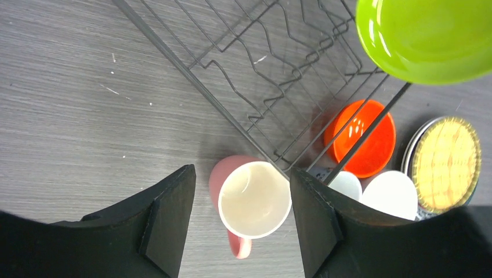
Query: Does the TCP fall short of the pink mug after 4.9 centimetres along its heading? Answer yes or no.
Result: Yes.
Query: What is the forward (approach-axis) distance from the jaw tips to the orange-red bowl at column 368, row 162, in cm? Answer in a sentence.
Result: Along the gripper's pointing direction, the orange-red bowl lies ahead of the fingertips by 13.4 centimetres.
Query: Do you need to move left to be aligned with the orange-red bowl? Answer yes or no.
Result: No.
